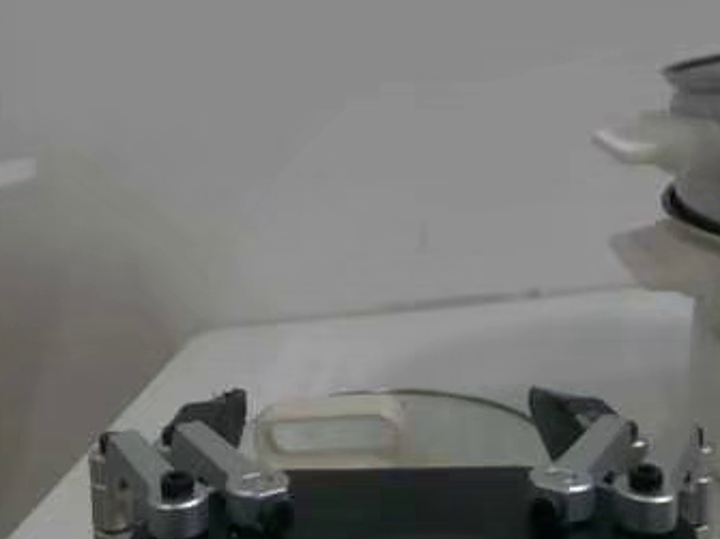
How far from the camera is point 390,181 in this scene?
68.8 cm

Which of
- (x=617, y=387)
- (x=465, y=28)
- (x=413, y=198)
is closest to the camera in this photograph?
(x=617, y=387)

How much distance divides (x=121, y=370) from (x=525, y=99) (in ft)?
1.685

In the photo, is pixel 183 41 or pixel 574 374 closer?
pixel 574 374

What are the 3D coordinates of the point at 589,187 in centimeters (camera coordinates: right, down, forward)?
(21.7, -7.8, 66.7)

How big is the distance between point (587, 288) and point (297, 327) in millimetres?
289

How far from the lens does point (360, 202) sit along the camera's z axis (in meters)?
0.697

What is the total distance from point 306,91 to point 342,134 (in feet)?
0.177

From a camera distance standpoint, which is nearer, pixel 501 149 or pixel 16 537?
pixel 16 537

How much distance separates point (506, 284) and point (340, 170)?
19.9 centimetres

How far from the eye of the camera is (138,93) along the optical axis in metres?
0.692

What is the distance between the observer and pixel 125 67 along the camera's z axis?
0.686 meters

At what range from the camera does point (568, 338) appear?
0.596m

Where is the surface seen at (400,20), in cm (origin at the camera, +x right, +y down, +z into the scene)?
(3.8, -23.1, 64.3)

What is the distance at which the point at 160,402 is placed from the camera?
59.3cm

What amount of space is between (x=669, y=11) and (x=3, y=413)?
2.679 feet

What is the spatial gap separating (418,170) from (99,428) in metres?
0.464

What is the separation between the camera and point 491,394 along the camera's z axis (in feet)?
1.721

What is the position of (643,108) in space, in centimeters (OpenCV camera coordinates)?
(25.9, -14.8, 64.0)

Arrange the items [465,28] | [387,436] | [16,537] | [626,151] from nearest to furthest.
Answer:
[626,151] → [387,436] → [16,537] → [465,28]

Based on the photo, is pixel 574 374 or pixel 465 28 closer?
pixel 574 374

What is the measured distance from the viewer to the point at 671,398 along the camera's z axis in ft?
1.565

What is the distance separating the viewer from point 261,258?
2.382 ft
